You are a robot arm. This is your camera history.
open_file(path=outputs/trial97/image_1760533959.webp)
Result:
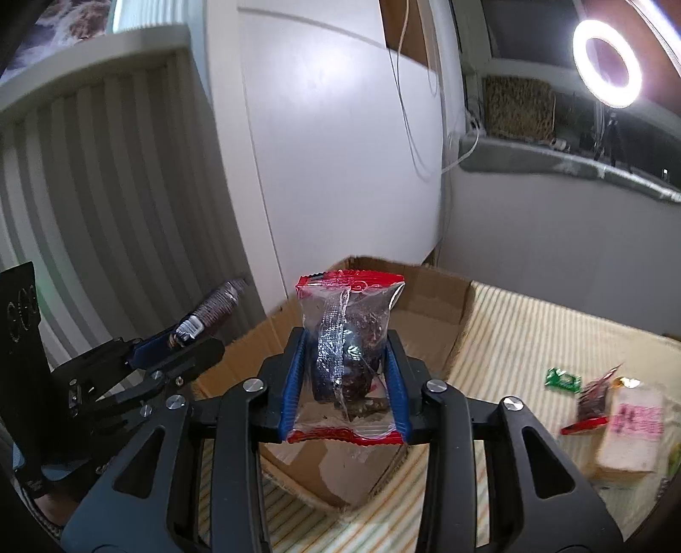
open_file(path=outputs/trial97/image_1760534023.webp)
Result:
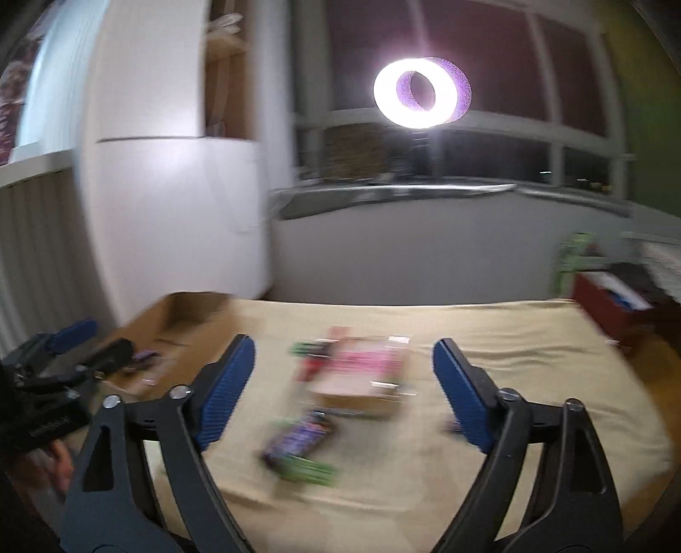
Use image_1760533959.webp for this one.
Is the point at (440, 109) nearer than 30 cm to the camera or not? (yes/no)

no

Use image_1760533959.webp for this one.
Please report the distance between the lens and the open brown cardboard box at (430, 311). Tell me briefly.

Roughly 30.5 cm from the viewpoint.

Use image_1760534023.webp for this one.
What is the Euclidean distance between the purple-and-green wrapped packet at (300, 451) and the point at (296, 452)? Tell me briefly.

Just about 0.4 cm.

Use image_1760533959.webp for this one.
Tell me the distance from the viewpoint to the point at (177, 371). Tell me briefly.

It's 11.7 cm away.

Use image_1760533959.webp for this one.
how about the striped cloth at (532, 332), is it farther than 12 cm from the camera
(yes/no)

yes

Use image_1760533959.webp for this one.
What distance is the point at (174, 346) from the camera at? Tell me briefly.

About 12.5 cm.

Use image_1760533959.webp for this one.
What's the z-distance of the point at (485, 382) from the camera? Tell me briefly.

About 21.7 cm from the camera.

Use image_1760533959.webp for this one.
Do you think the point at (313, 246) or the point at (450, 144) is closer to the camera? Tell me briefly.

The point at (313, 246).

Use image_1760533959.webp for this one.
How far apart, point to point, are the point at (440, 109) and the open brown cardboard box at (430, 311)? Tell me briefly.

Straight line: 59.8 cm.

